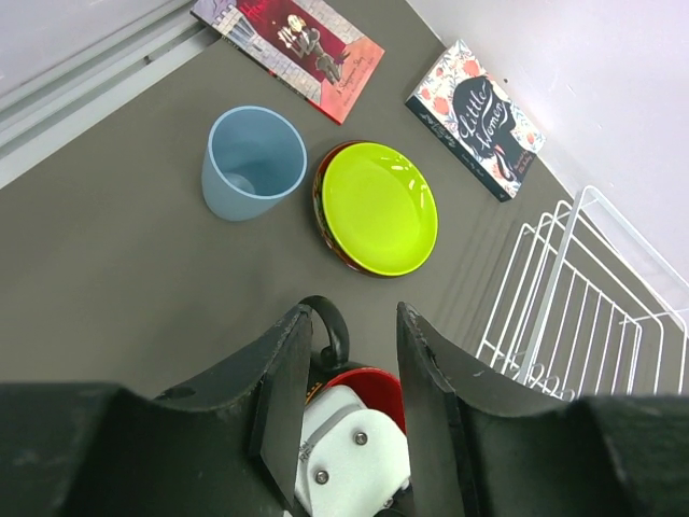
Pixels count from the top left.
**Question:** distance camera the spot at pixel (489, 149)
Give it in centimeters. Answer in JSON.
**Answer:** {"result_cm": 57.7}

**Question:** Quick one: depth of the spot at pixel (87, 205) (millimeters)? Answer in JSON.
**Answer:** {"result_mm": 357}

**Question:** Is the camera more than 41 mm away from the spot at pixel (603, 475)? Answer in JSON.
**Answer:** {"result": false}

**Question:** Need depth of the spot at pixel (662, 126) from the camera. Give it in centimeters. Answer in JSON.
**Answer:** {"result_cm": 53.4}

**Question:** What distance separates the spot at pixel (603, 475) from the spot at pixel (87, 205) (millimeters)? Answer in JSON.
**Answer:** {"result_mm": 413}

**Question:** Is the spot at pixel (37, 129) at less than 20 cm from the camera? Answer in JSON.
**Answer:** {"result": false}

